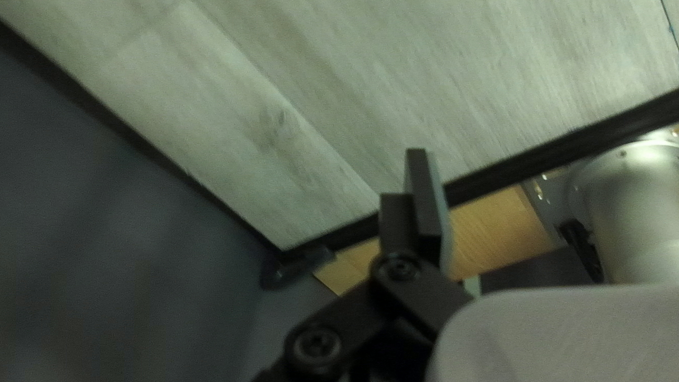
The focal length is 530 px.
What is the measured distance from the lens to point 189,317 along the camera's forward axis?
55.8 centimetres

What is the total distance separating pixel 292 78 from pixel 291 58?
2.1 cm

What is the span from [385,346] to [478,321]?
0.031m

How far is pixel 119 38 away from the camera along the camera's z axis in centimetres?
46.8

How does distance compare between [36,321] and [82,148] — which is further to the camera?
[82,148]

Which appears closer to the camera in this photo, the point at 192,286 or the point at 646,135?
the point at 646,135

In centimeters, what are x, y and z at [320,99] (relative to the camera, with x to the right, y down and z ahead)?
(-1.7, -8.5, 48.6)

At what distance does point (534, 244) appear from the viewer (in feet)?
1.929

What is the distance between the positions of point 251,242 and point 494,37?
15.12 inches

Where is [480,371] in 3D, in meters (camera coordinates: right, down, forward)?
(0.019, 0.024, 0.071)

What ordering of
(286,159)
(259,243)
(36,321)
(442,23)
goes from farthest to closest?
(259,243) → (286,159) → (36,321) → (442,23)

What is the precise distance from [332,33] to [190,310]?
32.2 cm

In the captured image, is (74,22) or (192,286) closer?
(74,22)

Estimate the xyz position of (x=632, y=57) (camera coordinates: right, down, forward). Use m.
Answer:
(0.241, -0.110, 0.416)

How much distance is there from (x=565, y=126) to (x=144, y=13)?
0.383 meters

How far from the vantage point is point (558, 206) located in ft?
1.768

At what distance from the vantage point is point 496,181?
1.681 ft

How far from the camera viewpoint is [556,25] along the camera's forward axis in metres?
0.406

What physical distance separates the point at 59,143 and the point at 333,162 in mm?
278

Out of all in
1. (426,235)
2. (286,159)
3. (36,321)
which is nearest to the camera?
(426,235)

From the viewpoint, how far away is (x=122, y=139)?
0.595 metres

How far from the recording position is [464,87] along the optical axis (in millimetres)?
457

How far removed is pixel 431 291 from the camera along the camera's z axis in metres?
0.100
